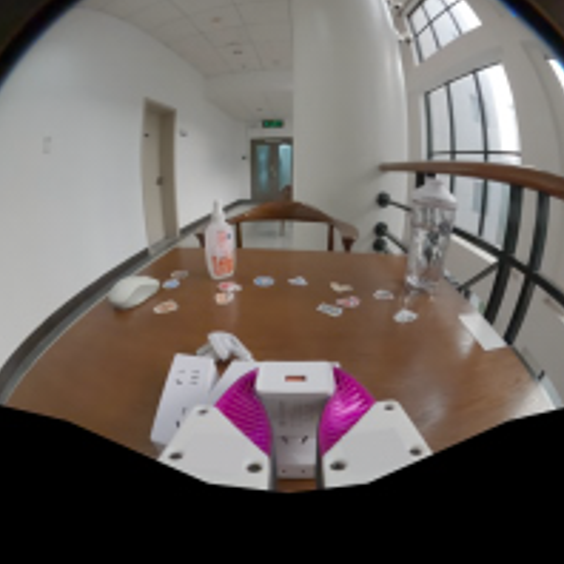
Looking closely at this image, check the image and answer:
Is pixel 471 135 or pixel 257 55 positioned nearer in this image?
pixel 257 55

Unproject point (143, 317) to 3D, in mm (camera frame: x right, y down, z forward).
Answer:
(-215, 58, 343)

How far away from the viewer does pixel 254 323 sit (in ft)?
1.125

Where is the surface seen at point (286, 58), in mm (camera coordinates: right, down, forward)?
(40, -3688, 2850)

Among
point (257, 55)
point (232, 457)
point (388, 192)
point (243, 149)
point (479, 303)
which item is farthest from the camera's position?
point (243, 149)

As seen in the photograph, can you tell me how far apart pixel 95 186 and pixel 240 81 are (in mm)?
3566

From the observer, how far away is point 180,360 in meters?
0.222

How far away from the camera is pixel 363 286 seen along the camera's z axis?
44.8cm

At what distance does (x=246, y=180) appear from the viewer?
22.553 ft

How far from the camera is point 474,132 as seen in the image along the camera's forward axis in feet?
9.919

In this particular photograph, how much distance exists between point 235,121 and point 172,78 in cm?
349.9

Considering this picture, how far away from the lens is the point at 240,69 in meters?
3.241

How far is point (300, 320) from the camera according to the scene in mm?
349

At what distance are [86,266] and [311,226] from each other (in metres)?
2.034

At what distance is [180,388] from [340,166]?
141.3 centimetres

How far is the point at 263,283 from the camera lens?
461mm

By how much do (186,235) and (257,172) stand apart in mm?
3909

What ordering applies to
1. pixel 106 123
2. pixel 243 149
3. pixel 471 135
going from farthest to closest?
1. pixel 243 149
2. pixel 471 135
3. pixel 106 123

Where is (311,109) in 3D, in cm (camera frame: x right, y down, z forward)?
(18.0, -106.0, 126.4)

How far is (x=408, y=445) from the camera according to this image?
6.5 cm

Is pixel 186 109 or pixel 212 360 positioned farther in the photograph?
pixel 186 109

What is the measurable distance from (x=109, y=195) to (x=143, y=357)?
99.75 inches

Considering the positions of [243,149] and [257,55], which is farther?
[243,149]
